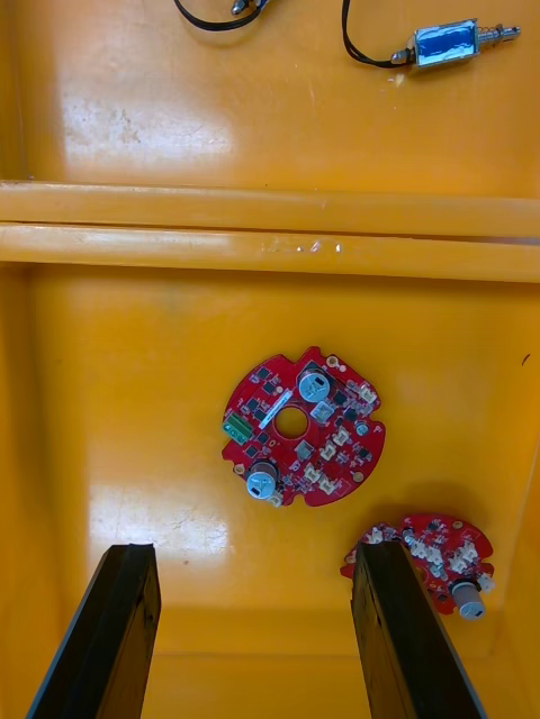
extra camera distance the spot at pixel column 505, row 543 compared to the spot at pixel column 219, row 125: 64 millimeters
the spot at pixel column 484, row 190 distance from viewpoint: 231 millimeters
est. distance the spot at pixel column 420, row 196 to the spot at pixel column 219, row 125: 111 millimeters
